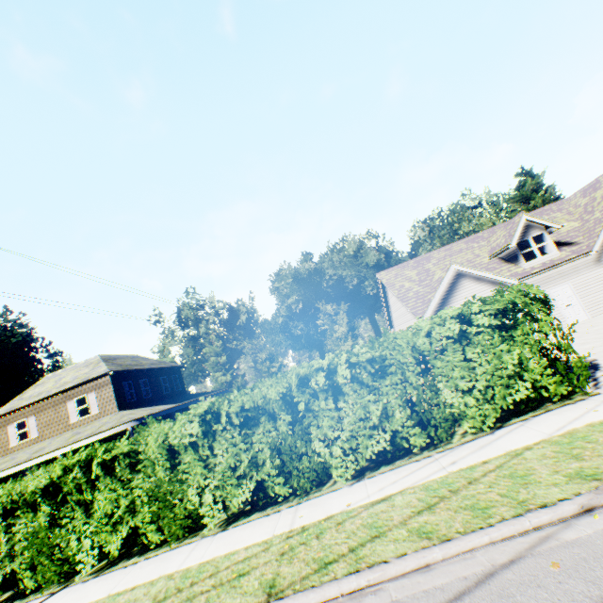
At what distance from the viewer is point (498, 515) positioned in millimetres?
4559

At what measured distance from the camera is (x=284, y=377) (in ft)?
32.9

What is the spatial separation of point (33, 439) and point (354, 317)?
203 ft

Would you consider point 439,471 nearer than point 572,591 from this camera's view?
No

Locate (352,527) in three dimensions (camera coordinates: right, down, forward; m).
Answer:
(0.97, 4.27, 5.71)

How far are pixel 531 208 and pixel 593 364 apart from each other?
68829 millimetres

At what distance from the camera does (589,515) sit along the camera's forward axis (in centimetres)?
409

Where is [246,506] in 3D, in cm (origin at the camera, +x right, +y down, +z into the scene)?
(-165, 613, 902)

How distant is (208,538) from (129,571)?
206 cm

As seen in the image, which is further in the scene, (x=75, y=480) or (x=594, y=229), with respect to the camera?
(x=594, y=229)

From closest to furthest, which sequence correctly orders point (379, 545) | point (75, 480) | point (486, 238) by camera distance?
1. point (379, 545)
2. point (75, 480)
3. point (486, 238)

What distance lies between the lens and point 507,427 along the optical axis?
7.35 m

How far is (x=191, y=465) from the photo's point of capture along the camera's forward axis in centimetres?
852

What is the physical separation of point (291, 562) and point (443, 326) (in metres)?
6.41

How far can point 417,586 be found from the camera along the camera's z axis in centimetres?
403

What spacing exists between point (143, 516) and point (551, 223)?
23508 mm

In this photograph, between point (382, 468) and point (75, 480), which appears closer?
point (382, 468)

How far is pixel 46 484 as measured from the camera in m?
8.80

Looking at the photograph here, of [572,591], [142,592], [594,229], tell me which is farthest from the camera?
[594,229]

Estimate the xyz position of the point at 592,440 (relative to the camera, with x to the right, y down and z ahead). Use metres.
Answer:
(5.32, 2.54, 5.52)

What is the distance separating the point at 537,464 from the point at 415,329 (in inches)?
149

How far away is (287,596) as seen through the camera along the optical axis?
4574 mm

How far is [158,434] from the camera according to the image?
845 cm
